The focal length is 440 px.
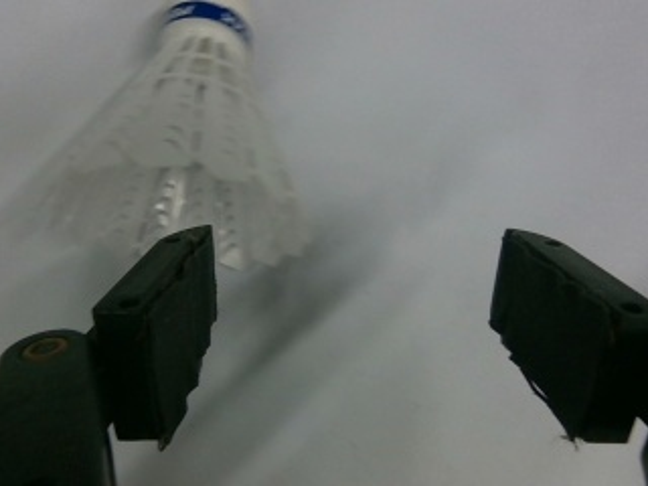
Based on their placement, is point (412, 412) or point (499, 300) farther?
point (412, 412)

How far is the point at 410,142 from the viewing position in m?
0.148

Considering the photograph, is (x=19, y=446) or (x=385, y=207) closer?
(x=19, y=446)

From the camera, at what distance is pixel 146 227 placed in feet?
0.425

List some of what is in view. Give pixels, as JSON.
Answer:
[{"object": "shuttlecock", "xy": [189, 152]}]

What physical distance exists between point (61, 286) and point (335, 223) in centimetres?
8.4

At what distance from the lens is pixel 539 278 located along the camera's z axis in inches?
3.37

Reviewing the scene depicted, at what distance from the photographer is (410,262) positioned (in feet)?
0.483

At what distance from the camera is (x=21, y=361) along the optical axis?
0.202 feet

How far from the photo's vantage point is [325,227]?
142 mm

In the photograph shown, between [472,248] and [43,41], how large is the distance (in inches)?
5.86

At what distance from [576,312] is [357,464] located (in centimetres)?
9.5

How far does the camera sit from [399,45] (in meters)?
0.149

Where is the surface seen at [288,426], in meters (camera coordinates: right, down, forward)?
(-0.011, 0.058, 0.138)

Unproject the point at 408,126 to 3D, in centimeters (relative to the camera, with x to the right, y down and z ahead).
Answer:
(2.8, -3.9, 14.8)

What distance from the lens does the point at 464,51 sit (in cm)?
15.3

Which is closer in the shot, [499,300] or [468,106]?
[499,300]

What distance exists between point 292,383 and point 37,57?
0.124 m
